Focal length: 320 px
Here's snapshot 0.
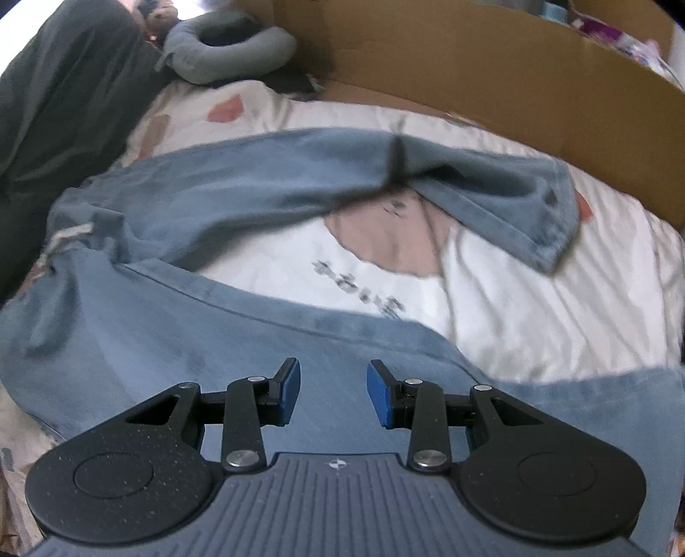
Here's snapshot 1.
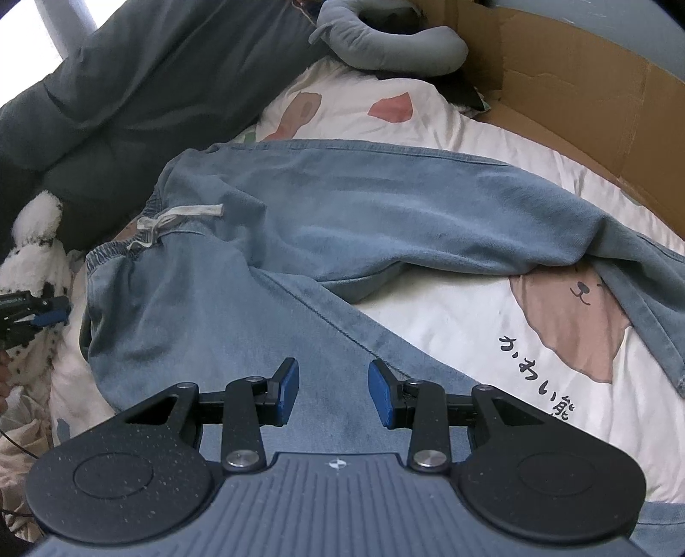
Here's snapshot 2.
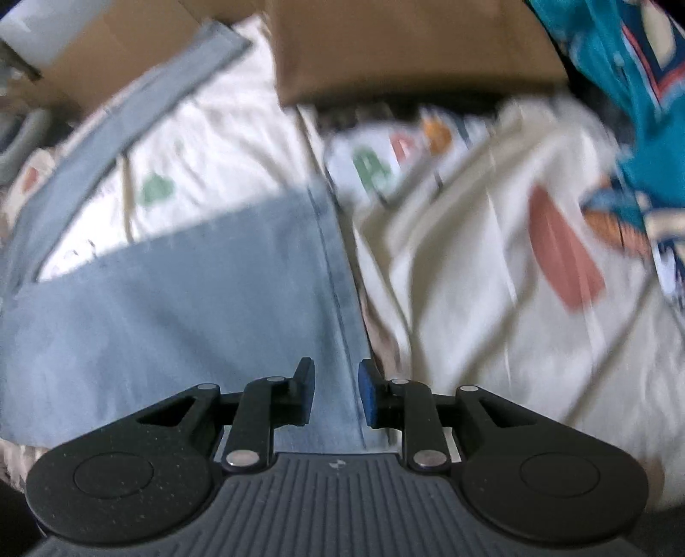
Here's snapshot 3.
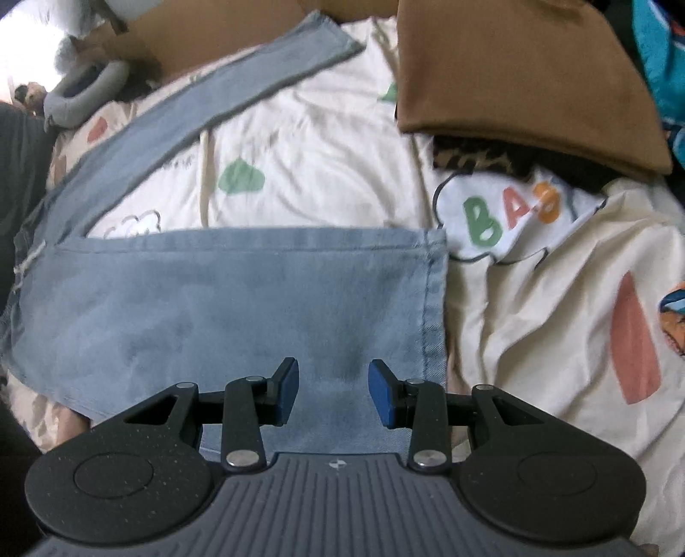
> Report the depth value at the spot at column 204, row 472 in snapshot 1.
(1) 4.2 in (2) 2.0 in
(2)
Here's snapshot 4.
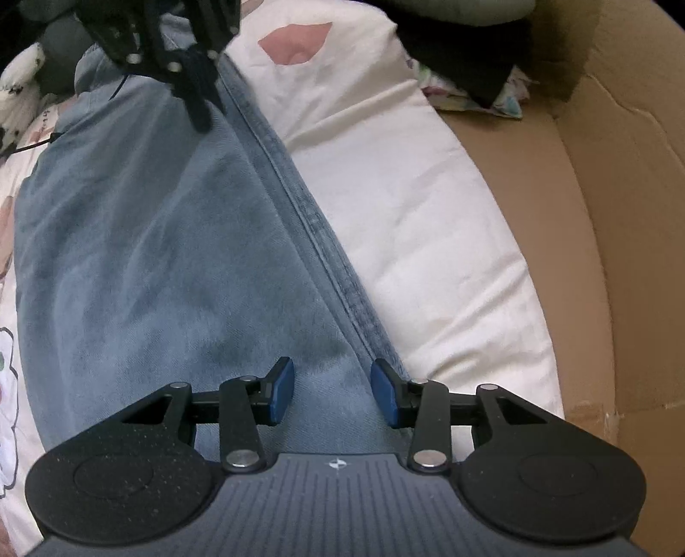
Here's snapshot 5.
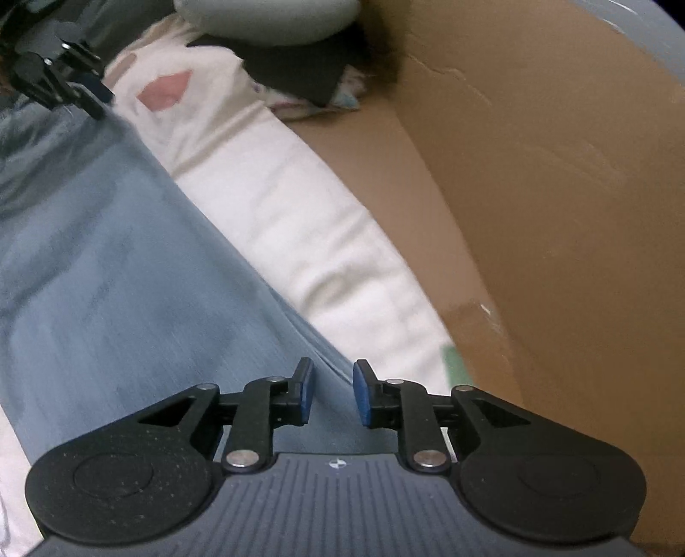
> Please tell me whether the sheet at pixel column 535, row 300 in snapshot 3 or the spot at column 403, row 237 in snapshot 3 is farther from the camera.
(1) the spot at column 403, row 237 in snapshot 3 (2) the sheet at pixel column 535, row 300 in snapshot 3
(1)
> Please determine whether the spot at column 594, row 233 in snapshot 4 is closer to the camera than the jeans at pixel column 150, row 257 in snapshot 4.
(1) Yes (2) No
(2)
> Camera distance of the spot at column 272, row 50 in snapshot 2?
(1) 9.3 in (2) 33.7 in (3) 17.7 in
(1)
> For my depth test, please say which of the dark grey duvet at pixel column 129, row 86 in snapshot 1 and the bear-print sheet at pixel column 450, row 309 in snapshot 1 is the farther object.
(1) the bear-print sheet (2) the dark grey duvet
(2)
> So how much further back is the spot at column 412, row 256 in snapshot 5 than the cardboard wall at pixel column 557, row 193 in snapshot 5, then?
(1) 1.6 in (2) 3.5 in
(2)
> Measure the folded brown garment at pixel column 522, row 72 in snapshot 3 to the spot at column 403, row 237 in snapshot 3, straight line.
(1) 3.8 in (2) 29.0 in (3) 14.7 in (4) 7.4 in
(4)
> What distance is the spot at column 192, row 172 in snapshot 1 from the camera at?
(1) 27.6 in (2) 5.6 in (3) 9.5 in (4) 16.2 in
(4)
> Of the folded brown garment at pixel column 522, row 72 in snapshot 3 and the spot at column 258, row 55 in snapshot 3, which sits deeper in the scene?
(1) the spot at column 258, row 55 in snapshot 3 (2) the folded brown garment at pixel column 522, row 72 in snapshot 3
(1)
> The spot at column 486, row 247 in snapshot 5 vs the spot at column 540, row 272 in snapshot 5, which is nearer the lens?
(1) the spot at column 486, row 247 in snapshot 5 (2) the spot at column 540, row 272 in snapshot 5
(2)
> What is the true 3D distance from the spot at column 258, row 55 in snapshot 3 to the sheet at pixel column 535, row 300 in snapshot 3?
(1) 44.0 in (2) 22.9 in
(2)
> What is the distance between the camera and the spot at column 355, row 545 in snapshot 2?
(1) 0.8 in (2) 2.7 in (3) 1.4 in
(3)
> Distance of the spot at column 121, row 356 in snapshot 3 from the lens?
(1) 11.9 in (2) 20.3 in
(1)
